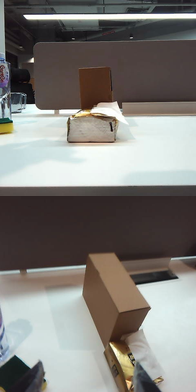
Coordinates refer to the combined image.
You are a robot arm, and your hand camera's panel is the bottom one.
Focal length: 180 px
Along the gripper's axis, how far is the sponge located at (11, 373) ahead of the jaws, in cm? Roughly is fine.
21

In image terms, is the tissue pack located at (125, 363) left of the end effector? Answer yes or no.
No.

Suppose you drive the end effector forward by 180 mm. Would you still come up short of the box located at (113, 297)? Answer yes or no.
Yes.

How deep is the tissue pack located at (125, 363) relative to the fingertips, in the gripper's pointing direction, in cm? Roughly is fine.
26

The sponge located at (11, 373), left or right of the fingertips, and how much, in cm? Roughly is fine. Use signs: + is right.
-21

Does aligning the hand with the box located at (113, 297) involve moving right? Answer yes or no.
Yes.

